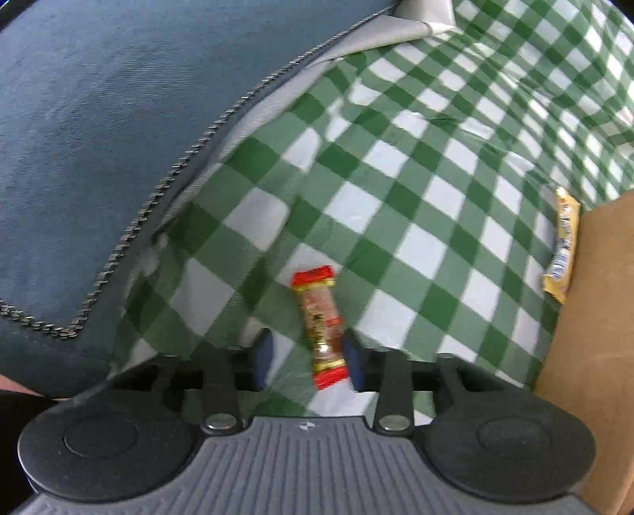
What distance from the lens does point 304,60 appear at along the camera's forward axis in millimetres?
220

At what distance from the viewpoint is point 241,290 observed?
6.46 inches

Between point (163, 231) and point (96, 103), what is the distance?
0.098 meters

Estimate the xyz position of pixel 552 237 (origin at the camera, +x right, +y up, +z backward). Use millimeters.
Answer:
(265, 30, -237)

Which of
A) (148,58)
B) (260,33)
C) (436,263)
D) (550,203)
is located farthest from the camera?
(550,203)

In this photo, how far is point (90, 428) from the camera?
46 millimetres

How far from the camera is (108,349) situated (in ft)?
0.481

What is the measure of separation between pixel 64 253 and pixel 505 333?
302mm

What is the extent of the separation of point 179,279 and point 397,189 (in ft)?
0.562

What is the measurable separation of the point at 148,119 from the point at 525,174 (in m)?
0.348

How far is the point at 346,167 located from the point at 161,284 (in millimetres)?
158

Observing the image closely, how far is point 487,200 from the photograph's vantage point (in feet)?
0.766

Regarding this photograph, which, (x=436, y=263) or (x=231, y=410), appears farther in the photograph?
(x=436, y=263)

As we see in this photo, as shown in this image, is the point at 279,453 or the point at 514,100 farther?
the point at 514,100

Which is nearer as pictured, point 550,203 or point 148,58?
point 148,58

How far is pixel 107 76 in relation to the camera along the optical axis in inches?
3.51

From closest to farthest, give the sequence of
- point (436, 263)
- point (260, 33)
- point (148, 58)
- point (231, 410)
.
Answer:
point (231, 410)
point (148, 58)
point (260, 33)
point (436, 263)

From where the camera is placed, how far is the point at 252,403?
0.164 meters

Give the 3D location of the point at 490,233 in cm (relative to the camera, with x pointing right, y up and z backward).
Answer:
(16.0, 2.8, -22.4)

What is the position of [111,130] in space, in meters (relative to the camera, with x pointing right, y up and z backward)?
(-0.093, 0.064, -0.106)

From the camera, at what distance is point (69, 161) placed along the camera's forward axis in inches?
3.67

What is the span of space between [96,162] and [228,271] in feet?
0.311

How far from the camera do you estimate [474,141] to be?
0.820ft
